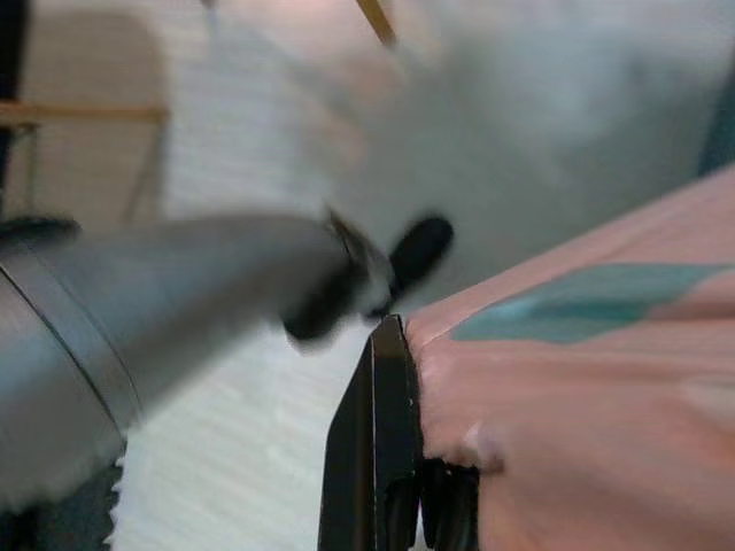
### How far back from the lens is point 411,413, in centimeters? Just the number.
7.0

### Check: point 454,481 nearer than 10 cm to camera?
yes

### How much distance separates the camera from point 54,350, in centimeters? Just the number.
15.8

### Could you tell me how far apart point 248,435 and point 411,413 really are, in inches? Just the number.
32.8

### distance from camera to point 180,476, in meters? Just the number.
0.890

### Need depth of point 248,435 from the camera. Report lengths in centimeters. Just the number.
82.5

